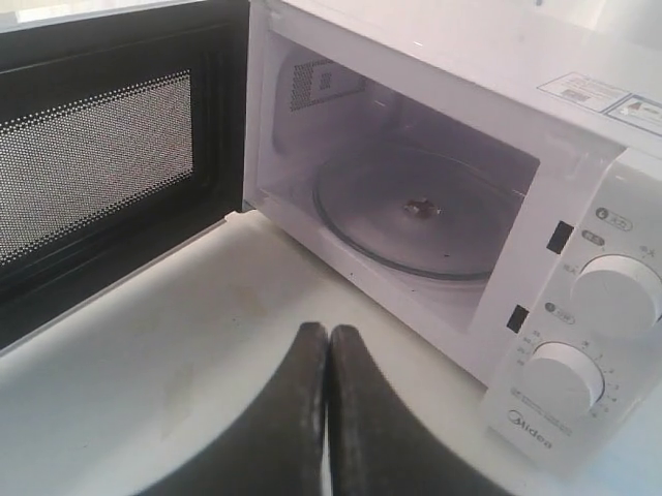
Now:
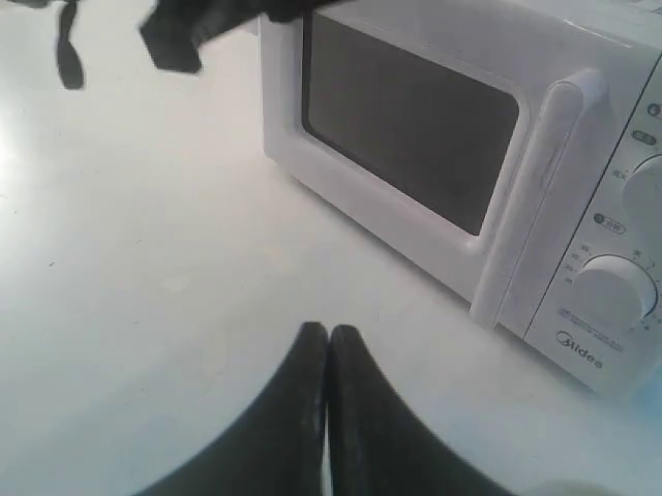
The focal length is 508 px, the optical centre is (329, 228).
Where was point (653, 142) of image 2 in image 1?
[601, 242]
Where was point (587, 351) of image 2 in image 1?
[536, 431]
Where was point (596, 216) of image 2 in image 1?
[547, 304]
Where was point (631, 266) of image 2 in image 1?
[579, 355]
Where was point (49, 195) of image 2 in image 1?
hidden
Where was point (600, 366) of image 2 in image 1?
[549, 446]
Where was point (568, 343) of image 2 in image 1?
[519, 422]
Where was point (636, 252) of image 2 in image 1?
[585, 343]
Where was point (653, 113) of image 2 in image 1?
[601, 216]
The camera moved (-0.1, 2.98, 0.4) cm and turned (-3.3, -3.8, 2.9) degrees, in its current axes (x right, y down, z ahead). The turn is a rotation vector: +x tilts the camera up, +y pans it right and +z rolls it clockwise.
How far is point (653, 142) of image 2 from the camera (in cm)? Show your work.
Match in image 1: (601, 242)
Lens distortion: small
Corrected for the turn = (601, 242) rotated by (3.3, 3.8, -2.9) degrees = (646, 197)
Parallax in y = 197 - 142 = 55 px
Pixels from centre = 197 - 228 = -31 px
Depth = (focal length * move down - pixels from centre * move ahead) / parallax = (508 * 2.98 - (-31) * 0.4) / 55 = (1513.84 - (-12.4)) / 55 = 1526.24 / 55 = 27.7 cm
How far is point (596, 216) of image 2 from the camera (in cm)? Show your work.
Match in image 1: (547, 304)
Lens distortion: small
Corrected for the turn = (547, 304) rotated by (3.3, 3.8, -2.9) degrees = (590, 264)
Parallax in y = 264 - 216 = 48 px
Pixels from centre = 264 - 228 = 36 px
Depth = (focal length * move down - pixels from centre * move ahead) / parallax = (508 * 2.98 - 36 * 0.4) / 48 = (1513.84 - 14.4) / 48 = 1499.44 / 48 = 31.2 cm
